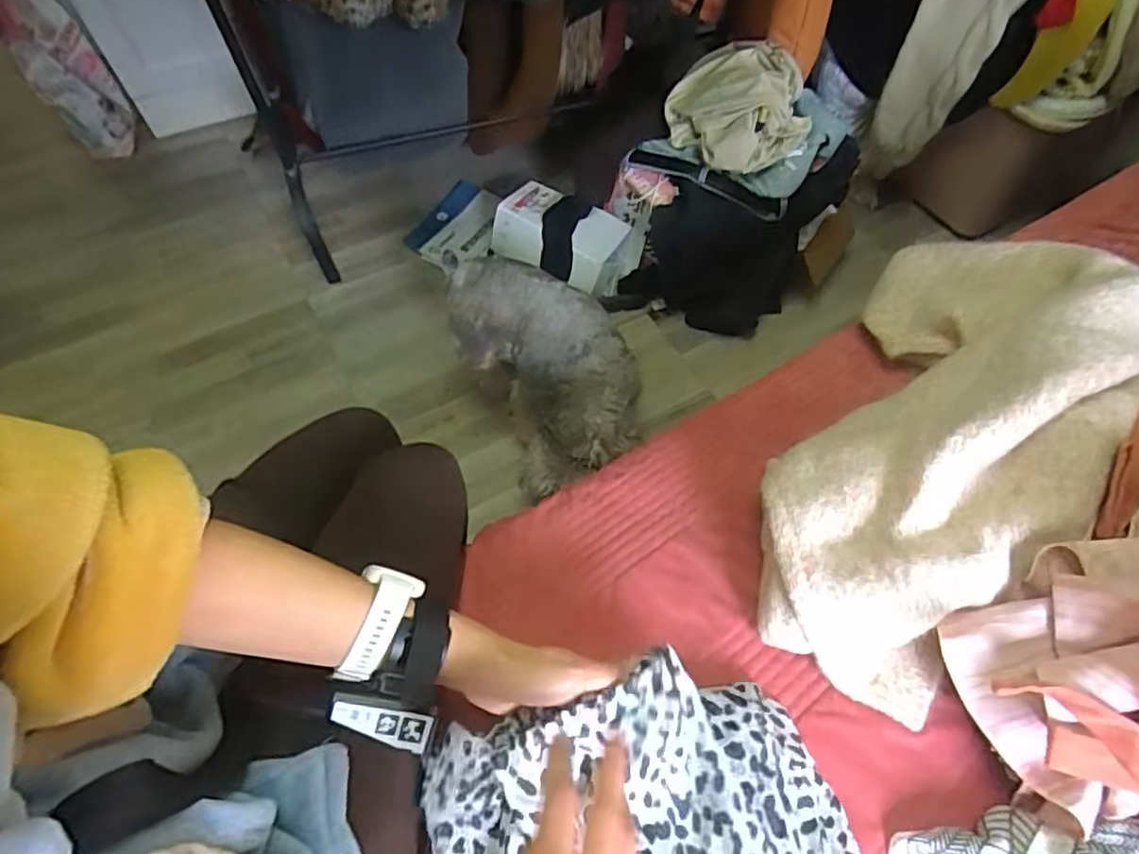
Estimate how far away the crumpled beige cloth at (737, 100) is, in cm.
115.3
